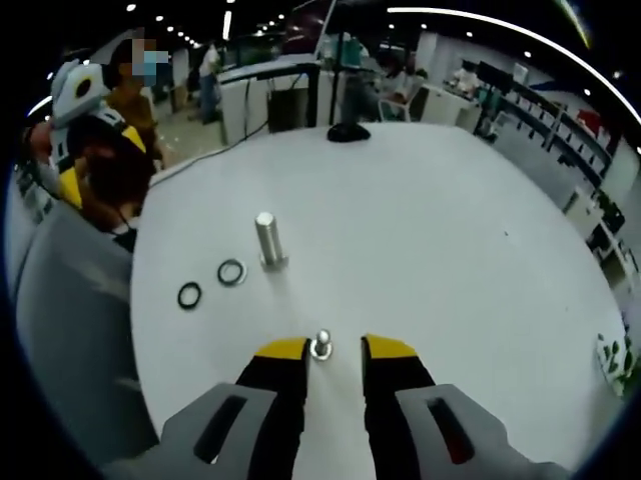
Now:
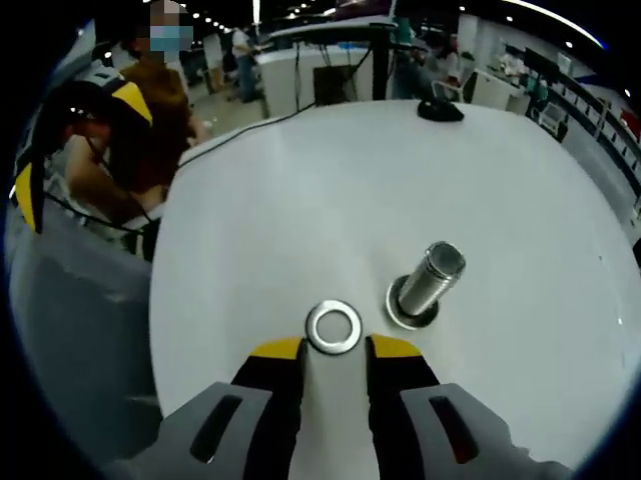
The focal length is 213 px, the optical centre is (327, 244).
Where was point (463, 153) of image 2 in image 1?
[354, 165]
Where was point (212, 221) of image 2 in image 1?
[175, 223]
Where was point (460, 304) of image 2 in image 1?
[316, 260]
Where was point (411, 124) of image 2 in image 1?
[321, 147]
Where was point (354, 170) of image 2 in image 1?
[263, 186]
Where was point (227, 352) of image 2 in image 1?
[179, 291]
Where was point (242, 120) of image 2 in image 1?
[201, 143]
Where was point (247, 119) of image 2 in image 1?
[206, 143]
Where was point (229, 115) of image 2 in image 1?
[190, 136]
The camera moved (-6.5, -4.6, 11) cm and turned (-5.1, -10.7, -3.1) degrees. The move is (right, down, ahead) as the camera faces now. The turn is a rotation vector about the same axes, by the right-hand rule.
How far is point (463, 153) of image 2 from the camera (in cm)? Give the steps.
Match in image 1: (354, 165)
Lens distortion: too large to triangulate
Depth by eye ≈ 23.7 cm
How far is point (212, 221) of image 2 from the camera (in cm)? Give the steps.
Match in image 1: (175, 223)
Lens distortion: too large to triangulate
Depth by eye ≈ 18.9 cm
